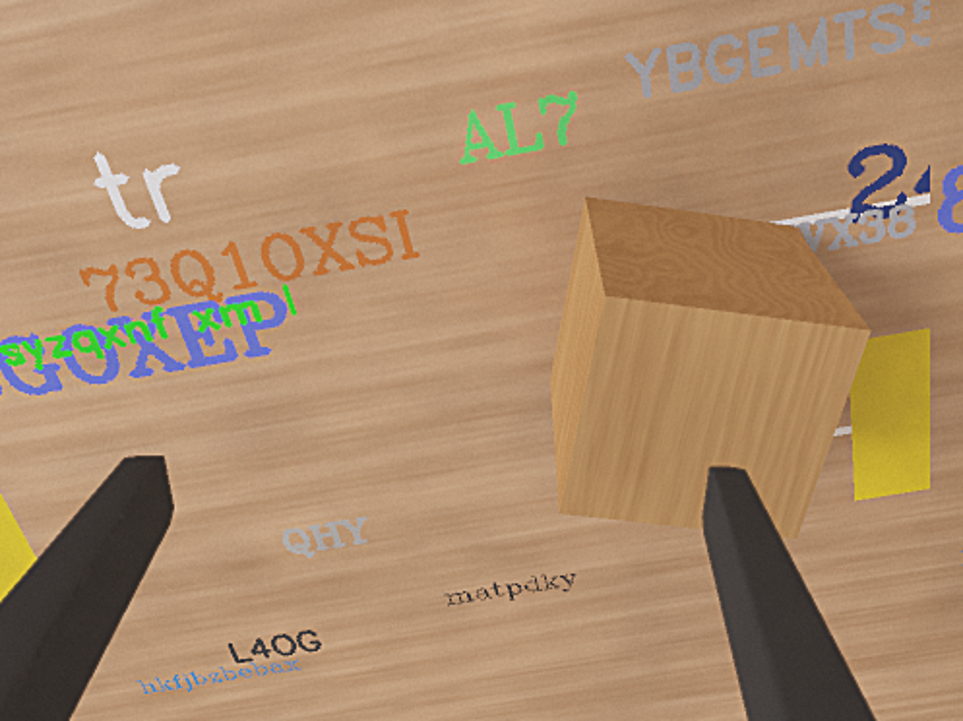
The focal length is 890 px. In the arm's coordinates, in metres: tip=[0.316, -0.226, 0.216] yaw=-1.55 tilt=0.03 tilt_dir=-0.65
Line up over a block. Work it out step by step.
Block: at (696, 365)
Spot straight below the gripper: (477, 167)
Gap right in the picture ≈ 0.048 m
Gap up in the picture ≈ -0.023 m
Picture right, in the arm's axes = (cos(yaw), sin(yaw)) = (cos(-1.55), sin(-1.55)) = (0.021, -1.000)
Picture up, in the arm's axes = (-sin(yaw), cos(yaw)) = (1.000, 0.021)
Move = gap right × picture right + gap up × picture up = 0.048 × (0.021, -1.000) + (-0.023) × (1.000, 0.021) = (-0.022, -0.048) m
Target = tip + move = (0.316, -0.226) + (-0.022, -0.048) = (0.294, -0.274) m
Length of the move = √((-0.022)² + (-0.048)²) = 0.053 m
Lined up before the move (within 0.02 m)? 0.053 ≥ 0.02, so no
